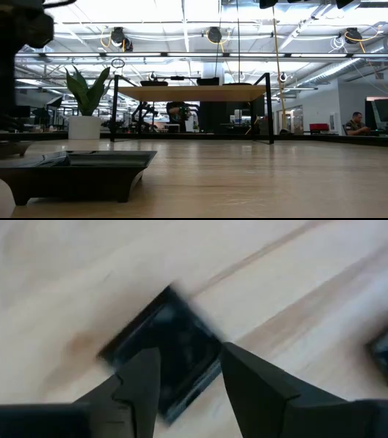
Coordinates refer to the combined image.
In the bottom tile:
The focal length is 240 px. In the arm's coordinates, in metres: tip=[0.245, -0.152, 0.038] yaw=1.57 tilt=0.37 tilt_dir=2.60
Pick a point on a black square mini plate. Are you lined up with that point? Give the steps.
Black square mini plate: at (175, 333)
Spot straight below the gripper: (174, 341)
Error right in the picture ≈ 0.001 m
Error up in the picture ≈ 0.004 m
Picture right, in the arm's axes = (cos(yaw), sin(yaw)) = (cos(1.57), sin(1.57)) = (0.001, 1.000)
Picture up, in the arm's axes = (-sin(yaw), cos(yaw)) = (-1.000, 0.001)
Move = error right × picture right + error up × picture up = 0.001 × (0.001, 1.000) + 0.004 × (-1.000, 0.001) = (-0.004, 0.001) m
Goal = tip + move = (0.245, -0.152) + (-0.004, 0.001) = (0.241, -0.151) m
Length of the move = √((-0.004)² + 0.001²) = 0.004 m
Lined up (within 0.02 m)? 0.004 < 0.02, so yes
